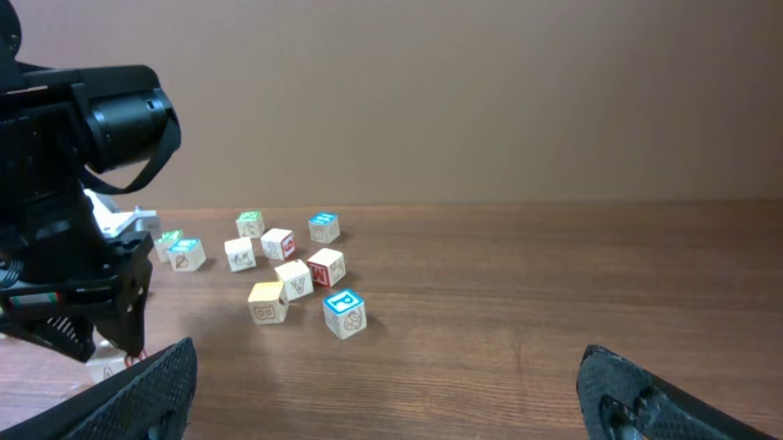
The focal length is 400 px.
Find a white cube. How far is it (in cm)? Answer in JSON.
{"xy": [344, 304], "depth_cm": 36.7}
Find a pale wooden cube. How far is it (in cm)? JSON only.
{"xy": [267, 300], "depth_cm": 38.4}
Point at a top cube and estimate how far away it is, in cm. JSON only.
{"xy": [324, 225], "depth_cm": 52.8}
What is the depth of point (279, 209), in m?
0.655
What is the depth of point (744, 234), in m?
0.488
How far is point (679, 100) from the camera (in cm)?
52.5
